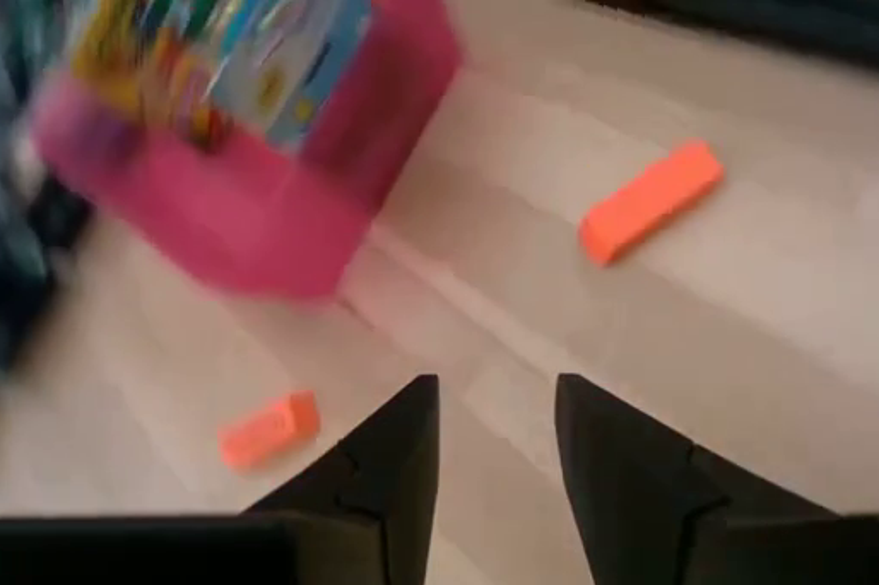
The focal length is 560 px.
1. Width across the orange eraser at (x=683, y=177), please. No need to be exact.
20 millimetres
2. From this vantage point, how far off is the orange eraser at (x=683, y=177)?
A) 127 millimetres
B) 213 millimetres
B)
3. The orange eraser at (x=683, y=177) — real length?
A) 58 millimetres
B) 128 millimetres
A)
